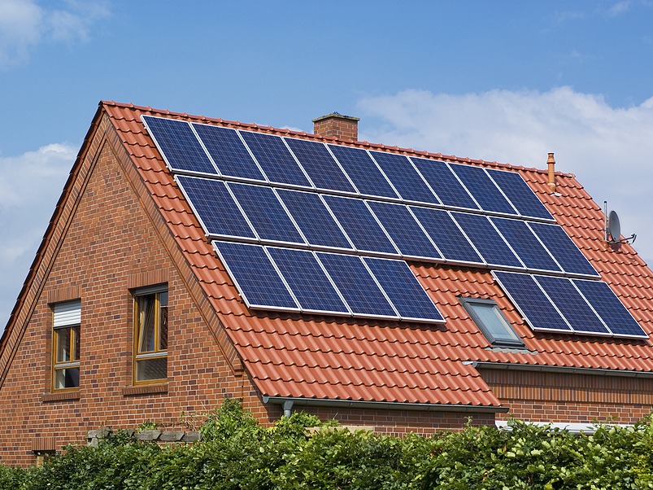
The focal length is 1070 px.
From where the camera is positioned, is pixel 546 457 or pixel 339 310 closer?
pixel 546 457

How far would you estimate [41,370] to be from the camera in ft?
68.5

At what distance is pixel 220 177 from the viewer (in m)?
18.5

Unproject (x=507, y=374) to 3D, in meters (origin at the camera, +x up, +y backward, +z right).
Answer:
(-2.23, -18.34, 3.12)

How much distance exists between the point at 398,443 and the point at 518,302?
26.6ft

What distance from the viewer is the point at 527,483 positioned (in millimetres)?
10078

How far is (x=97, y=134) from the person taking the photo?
66.7ft

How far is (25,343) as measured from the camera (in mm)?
21390

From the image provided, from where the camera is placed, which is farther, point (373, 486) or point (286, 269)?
point (286, 269)

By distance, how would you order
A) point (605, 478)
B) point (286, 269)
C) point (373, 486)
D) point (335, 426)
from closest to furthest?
1. point (605, 478)
2. point (373, 486)
3. point (335, 426)
4. point (286, 269)

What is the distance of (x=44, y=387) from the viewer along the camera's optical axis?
67.8ft

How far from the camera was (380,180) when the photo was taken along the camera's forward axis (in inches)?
818

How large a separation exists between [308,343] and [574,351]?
18.5ft

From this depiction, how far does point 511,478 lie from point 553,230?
41.4 feet

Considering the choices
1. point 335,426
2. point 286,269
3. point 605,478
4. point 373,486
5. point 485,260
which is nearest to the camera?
point 605,478

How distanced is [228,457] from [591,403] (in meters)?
8.67

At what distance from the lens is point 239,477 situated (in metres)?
13.1

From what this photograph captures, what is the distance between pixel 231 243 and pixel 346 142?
18.8ft

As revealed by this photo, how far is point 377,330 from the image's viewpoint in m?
17.4

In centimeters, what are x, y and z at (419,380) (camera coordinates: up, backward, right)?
(-213, -1680, 146)

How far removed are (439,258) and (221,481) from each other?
7.48 metres

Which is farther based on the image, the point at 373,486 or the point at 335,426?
the point at 335,426

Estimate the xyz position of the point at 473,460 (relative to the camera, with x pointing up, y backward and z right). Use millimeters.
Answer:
(-2160, -10701, 1478)
